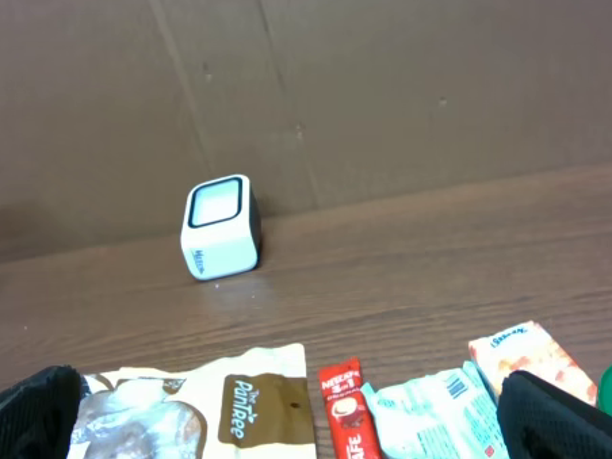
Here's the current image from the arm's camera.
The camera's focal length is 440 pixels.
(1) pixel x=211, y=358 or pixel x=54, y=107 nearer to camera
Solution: pixel x=211, y=358
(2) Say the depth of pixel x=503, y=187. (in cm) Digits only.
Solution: 55.7
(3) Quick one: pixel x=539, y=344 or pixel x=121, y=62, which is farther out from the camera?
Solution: pixel x=121, y=62
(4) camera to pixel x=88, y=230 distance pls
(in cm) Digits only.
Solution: 76.9
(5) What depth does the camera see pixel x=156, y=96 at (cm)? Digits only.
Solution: 62.4
